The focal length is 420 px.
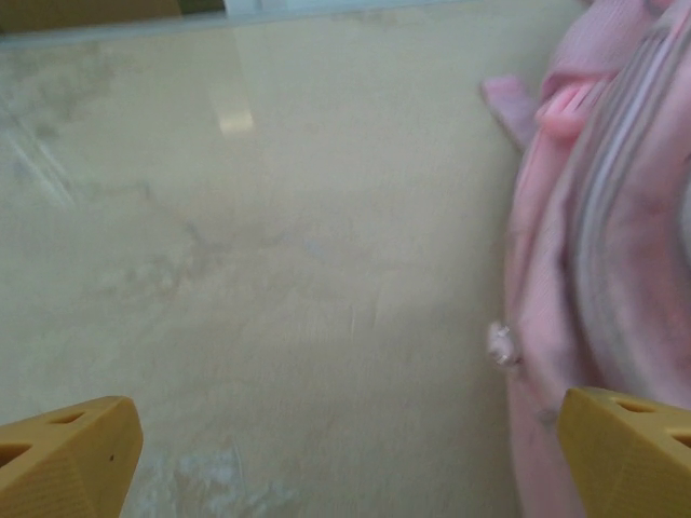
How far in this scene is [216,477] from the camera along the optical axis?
14.3 centimetres

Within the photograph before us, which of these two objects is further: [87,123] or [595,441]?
[87,123]

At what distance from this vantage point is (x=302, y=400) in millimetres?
157

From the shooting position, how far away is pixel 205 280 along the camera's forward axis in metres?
0.19

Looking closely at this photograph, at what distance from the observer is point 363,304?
17.9cm

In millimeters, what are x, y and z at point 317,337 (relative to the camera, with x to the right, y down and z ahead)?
(-10, 32, 172)

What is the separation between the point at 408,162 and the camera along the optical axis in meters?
0.23

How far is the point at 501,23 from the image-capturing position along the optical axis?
31.6 centimetres

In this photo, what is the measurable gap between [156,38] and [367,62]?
6.92 inches

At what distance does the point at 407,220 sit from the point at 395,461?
0.11m

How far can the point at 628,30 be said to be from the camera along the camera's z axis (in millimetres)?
211

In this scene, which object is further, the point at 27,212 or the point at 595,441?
the point at 27,212

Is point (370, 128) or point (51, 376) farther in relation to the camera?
point (370, 128)

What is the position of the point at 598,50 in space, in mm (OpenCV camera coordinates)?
(131, -107, 214)

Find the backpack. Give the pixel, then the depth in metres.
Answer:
(615, 239), 0.134 metres

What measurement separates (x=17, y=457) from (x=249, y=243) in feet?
0.45

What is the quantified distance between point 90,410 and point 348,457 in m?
0.09

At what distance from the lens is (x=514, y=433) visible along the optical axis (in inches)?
5.54
